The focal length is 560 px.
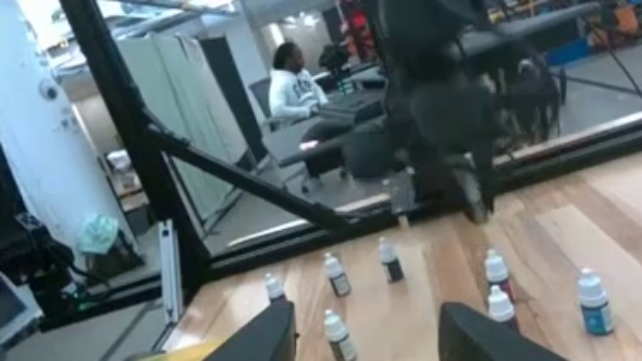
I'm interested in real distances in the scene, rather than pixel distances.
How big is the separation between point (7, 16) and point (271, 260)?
300.2 cm

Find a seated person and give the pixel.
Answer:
(284,86)

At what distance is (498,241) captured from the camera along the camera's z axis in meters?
0.617

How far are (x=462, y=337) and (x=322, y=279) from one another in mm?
586

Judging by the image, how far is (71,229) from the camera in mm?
3031

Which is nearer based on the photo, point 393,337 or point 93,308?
point 393,337

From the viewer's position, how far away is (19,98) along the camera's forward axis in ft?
9.918

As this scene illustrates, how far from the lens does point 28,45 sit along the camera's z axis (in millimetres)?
3137

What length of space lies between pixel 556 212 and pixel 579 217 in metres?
0.033

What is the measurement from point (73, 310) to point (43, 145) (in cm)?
252.2

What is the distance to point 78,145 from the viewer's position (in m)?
3.203

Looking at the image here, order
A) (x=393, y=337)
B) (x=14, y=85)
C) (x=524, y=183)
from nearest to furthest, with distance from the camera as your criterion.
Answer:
(x=393, y=337) < (x=524, y=183) < (x=14, y=85)

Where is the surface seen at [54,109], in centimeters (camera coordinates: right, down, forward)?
(-151.1, -40.1, 315.7)

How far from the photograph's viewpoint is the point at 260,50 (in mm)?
4607

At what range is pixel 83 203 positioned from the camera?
3.123 m

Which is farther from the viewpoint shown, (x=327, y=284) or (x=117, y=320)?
(x=117, y=320)

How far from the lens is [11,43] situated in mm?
3065

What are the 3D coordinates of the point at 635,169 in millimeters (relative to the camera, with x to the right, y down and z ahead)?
(386, -13, 690)
